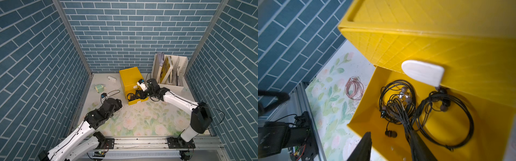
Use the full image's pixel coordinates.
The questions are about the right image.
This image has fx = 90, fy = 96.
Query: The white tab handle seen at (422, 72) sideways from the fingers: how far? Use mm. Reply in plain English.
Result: Best guess: 28 millimetres to the right.
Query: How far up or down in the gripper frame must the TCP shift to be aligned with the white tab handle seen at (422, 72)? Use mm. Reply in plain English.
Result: That's 61 millimetres up, gripper frame.
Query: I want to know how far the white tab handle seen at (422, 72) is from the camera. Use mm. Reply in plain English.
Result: Approximately 76 millimetres.
